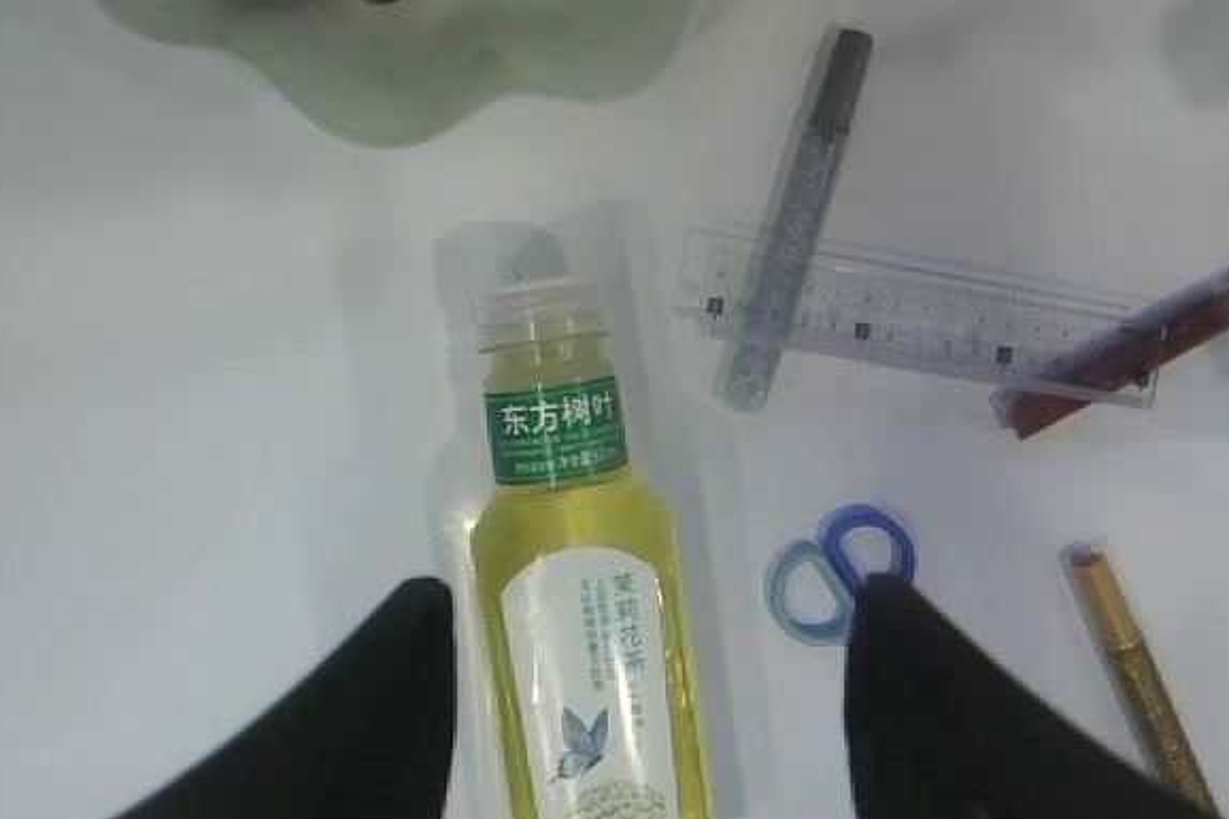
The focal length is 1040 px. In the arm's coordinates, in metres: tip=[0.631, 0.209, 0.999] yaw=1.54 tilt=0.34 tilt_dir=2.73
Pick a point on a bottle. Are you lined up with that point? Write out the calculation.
Bottle: at (573, 541)
Going straight down, the gripper lands at: (559, 453)
Error right in the image ≈ 0.004 m
Error up in the image ≈ -0.024 m
Image right, in the arm's axes = (cos(yaw), sin(yaw)) = (cos(1.54), sin(1.54)) = (0.031, 1.000)
Image up, in the arm's axes = (-sin(yaw), cos(yaw)) = (-1.000, 0.031)
Move = error right × image right + error up × image up = 0.004 × (0.031, 1.000) + (-0.024) × (-1.000, 0.031) = (0.024, 0.003) m
Target = tip + move = (0.631, 0.209) + (0.024, 0.003) = (0.655, 0.212) m
Distance to move = √(0.024² + 0.003²) = 0.024 m
Lined up (within 0.02 m)? 0.024 ≥ 0.02, so no
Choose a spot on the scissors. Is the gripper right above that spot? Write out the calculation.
Scissors: at (828, 556)
Going straight down, the gripper lands at: (559, 453)
Error right in the image ≈ 0.094 m
Error up in the image ≈ -0.042 m
Image right, in the arm's axes = (cos(yaw), sin(yaw)) = (cos(1.54), sin(1.54)) = (0.031, 1.000)
Image up, in the arm's axes = (-sin(yaw), cos(yaw)) = (-1.000, 0.031)
Move = error right × image right + error up × image up = 0.094 × (0.031, 1.000) + (-0.042) × (-1.000, 0.031) = (0.045, 0.093) m
Target = tip + move = (0.631, 0.209) + (0.045, 0.093) = (0.676, 0.302) m
Distance to move = √(0.045² + 0.093²) = 0.103 m
Lined up (within 0.02 m)? 0.103 ≥ 0.02, so no
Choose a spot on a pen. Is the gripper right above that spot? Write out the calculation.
Pen: at (1149, 705)
Going straight down, the gripper lands at: (559, 453)
Error right in the image ≈ 0.208 m
Error up in the image ≈ -0.096 m
Image right, in the arm's axes = (cos(yaw), sin(yaw)) = (cos(1.54), sin(1.54)) = (0.031, 1.000)
Image up, in the arm's axes = (-sin(yaw), cos(yaw)) = (-1.000, 0.031)
Move = error right × image right + error up × image up = 0.208 × (0.031, 1.000) + (-0.096) × (-1.000, 0.031) = (0.102, 0.205) m
Target = tip + move = (0.631, 0.209) + (0.102, 0.205) = (0.733, 0.414) m
Distance to move = √(0.102² + 0.205²) = 0.229 m
Lined up (within 0.02 m)? 0.229 ≥ 0.02, so no
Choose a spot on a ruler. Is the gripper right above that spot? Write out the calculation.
Ruler: at (940, 318)
Going straight down, the gripper lands at: (559, 453)
Error right in the image ≈ 0.134 m
Error up in the image ≈ 0.039 m
Image right, in the arm's axes = (cos(yaw), sin(yaw)) = (cos(1.54), sin(1.54)) = (0.031, 1.000)
Image up, in the arm's axes = (-sin(yaw), cos(yaw)) = (-1.000, 0.031)
Move = error right × image right + error up × image up = 0.134 × (0.031, 1.000) + 0.039 × (-1.000, 0.031) = (-0.035, 0.135) m
Target = tip + move = (0.631, 0.209) + (-0.035, 0.135) = (0.596, 0.344) m
Distance to move = √((-0.035)² + 0.135²) = 0.139 m
Lined up (within 0.02 m)? 0.139 ≥ 0.02, so no
